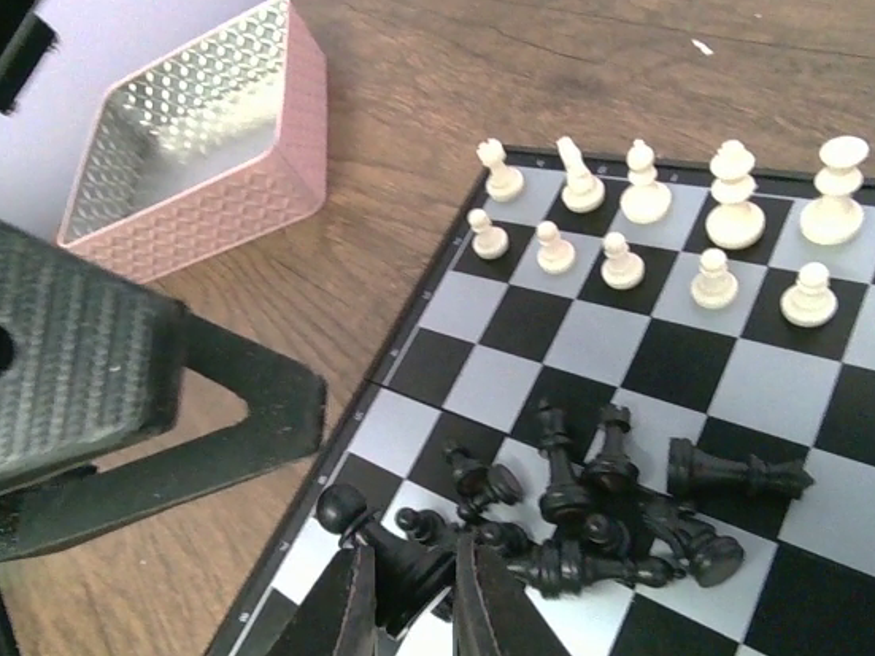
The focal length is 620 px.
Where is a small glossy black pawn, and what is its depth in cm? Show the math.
Position in the image: (613, 470)
Opposite edges: (606, 489), (630, 411)
Size in pixels = √((630 − 606)² + (489 − 411)²) = 82 px
Actual size ≈ 2.9 cm
Depth = focal length × actual size ÷ size in pixels = 620 × 2.9 ÷ 82 = 21.9 cm
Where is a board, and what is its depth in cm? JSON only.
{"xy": [796, 650], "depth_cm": 17.2}
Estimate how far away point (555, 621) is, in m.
0.20
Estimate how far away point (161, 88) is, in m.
0.48
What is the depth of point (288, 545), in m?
0.26
